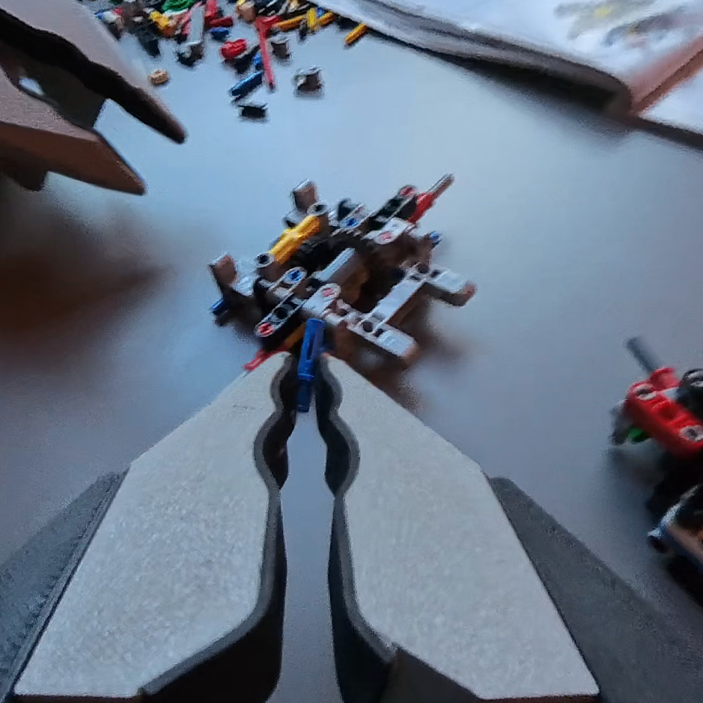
[INFO] the spot at pixel [576, 158] depth value: 0.288 m
[INFO] farther object (the spot at pixel [87, 287] | the spot at pixel [159, 628]): the spot at pixel [87, 287]
[INFO] the spot at pixel [476, 369] distance to camera: 0.216 m
[INFO] front-most of the spot at pixel [563, 250], the spot at pixel [203, 687]: the spot at pixel [203, 687]
[INFO] distance camera to the spot at pixel [505, 314]: 0.232 m
